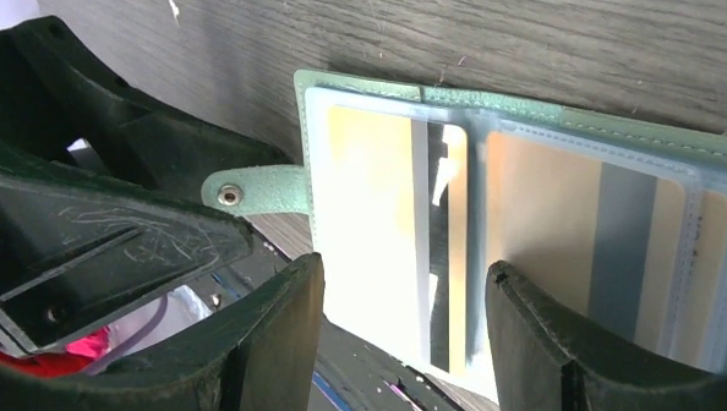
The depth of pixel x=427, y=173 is 15.5 centimeters.
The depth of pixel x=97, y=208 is 17.8 centimeters.
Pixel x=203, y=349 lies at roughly 8.6 centimeters from the camera.
